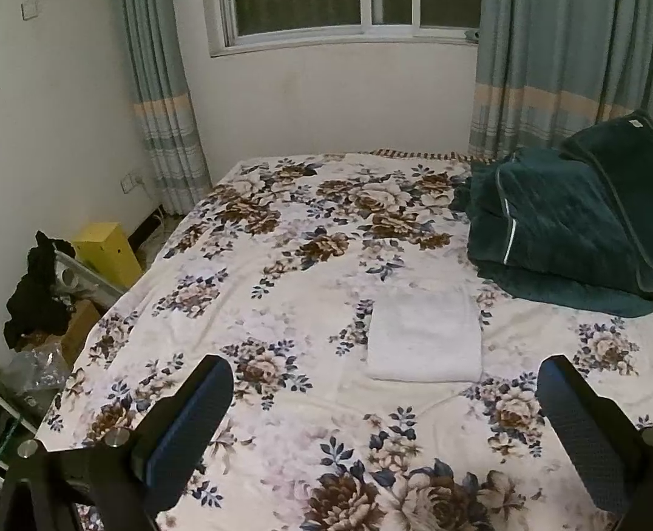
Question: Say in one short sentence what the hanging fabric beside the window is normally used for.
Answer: It is used to block light and give privacy.

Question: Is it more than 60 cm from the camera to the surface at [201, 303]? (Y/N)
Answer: Y

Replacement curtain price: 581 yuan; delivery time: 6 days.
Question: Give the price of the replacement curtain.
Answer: 581 yuan

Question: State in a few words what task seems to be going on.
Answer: Folding or handling cloth

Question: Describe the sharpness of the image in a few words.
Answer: Slightly soft, but mostly clear

